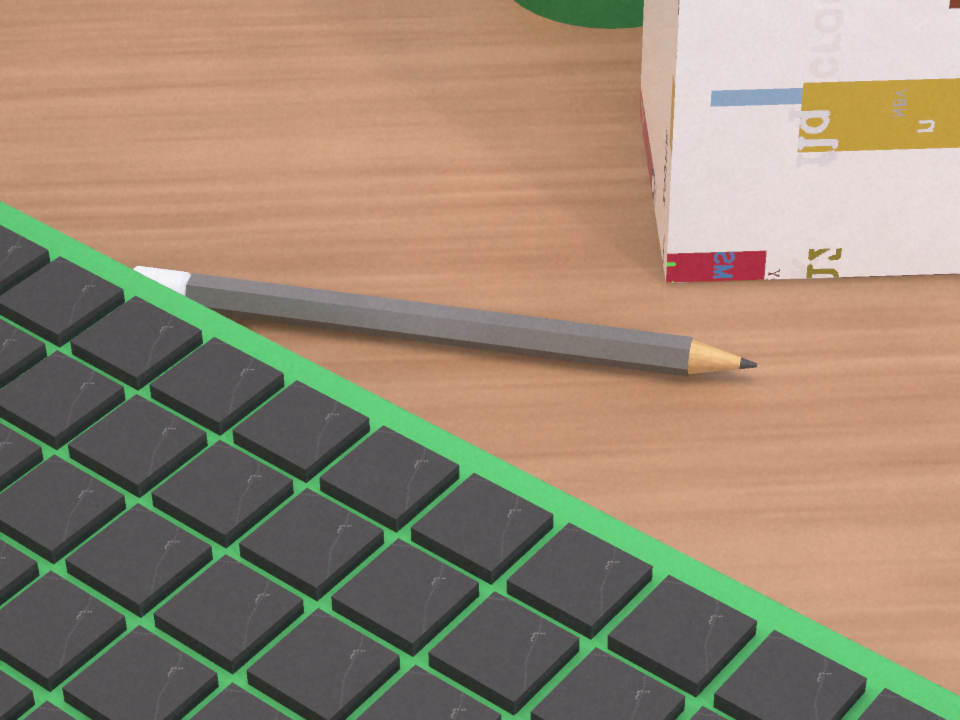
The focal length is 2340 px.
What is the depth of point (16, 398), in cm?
39.2
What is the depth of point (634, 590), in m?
0.358
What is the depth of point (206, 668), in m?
0.345
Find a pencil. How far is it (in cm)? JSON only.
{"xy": [450, 325], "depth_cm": 42.4}
